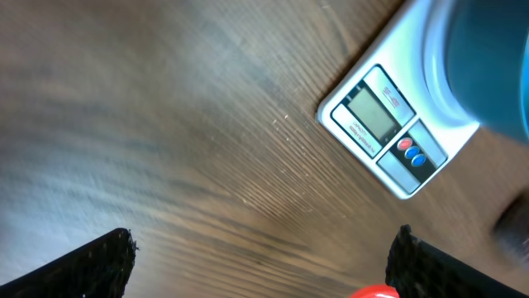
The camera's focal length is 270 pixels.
- the round blue TARE button seen at [419, 160] forward separation from the gripper tips along the approach axis (inches): 6.3
- fingers to the white scale seen at [392, 112] forward along the approach axis (inches): 5.9
- the white scale seen at [392, 112] side relative to gripper (left/right): right
